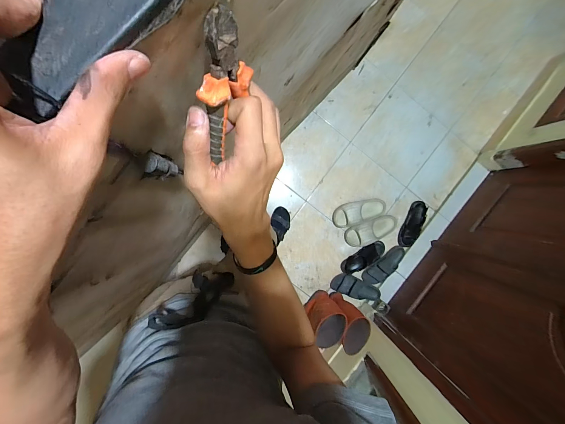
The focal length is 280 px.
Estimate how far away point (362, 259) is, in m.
1.540
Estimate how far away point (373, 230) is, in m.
1.498
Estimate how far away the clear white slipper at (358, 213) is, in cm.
153.7
